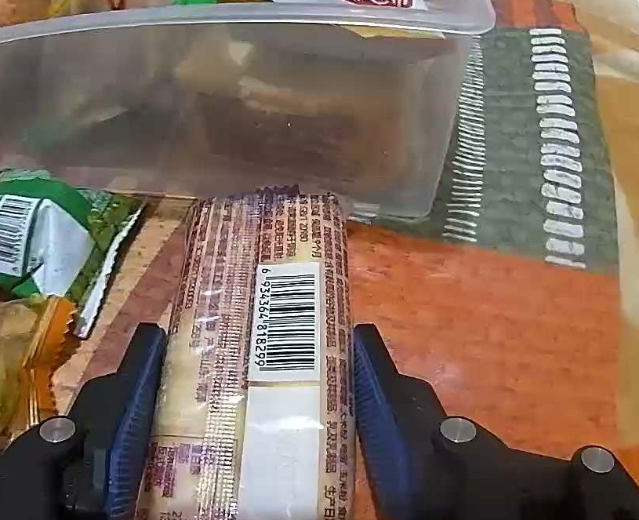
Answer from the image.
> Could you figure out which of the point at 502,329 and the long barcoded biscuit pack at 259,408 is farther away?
The point at 502,329
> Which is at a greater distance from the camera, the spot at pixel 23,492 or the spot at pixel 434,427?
The spot at pixel 434,427
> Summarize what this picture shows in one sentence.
A black gripper with blue pads is positioned around a long wrapped food package with a barcode, with smaller green and orange packets to the left and a translucent plastic container behind, all on a colorful patterned cloth.
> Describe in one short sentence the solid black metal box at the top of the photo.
The box at the top is clear, translucent plastic, not black metal.
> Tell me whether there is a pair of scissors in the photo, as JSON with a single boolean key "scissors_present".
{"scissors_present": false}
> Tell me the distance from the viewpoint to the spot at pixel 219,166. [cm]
14.5 cm
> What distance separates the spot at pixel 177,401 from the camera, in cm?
9.8 cm
